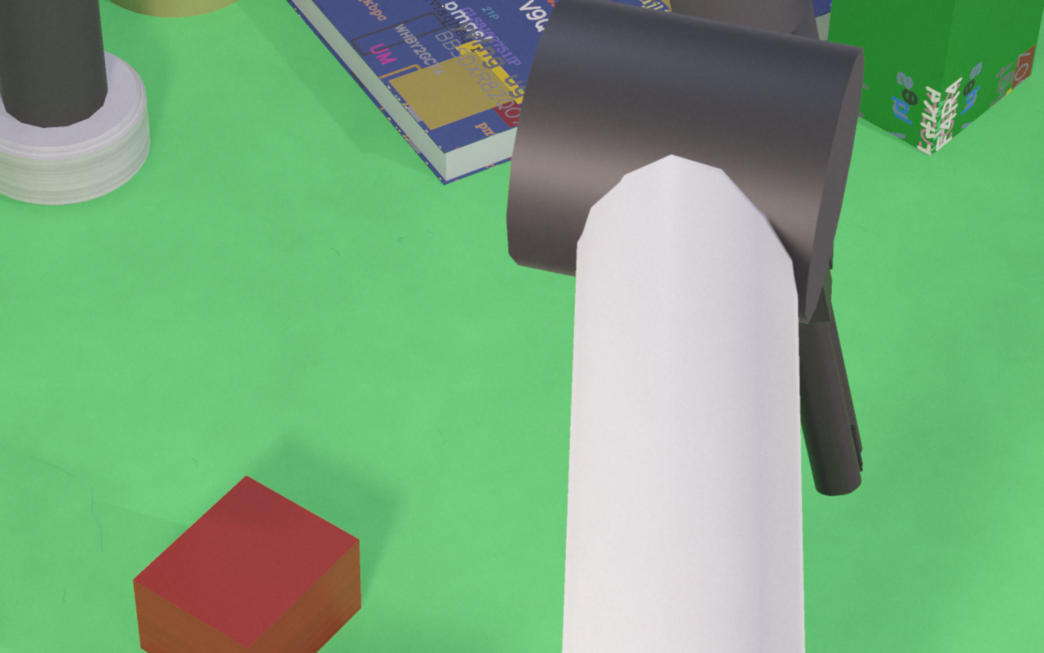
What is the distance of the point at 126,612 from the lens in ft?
3.669

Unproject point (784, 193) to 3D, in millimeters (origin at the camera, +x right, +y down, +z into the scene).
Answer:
(57, -29, 616)

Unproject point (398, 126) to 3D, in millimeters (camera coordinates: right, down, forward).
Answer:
(-58, -94, 1333)

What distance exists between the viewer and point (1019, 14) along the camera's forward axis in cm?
132.4

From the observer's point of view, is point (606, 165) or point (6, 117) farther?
point (6, 117)

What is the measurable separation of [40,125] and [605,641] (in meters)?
0.771

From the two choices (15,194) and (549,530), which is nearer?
(549,530)

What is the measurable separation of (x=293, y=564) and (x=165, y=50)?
376mm

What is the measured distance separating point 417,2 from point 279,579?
0.390m

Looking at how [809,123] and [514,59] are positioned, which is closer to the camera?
[809,123]

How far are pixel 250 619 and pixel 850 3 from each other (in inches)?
17.28

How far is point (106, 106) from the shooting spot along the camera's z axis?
1287 millimetres

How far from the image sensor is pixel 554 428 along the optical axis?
1195mm

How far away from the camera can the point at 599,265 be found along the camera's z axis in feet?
2.017

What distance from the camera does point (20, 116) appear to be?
4.181 feet

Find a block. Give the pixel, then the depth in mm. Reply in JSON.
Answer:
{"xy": [249, 579], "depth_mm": 1078}

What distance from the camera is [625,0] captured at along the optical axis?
137.5 centimetres

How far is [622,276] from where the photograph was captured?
60.6 cm
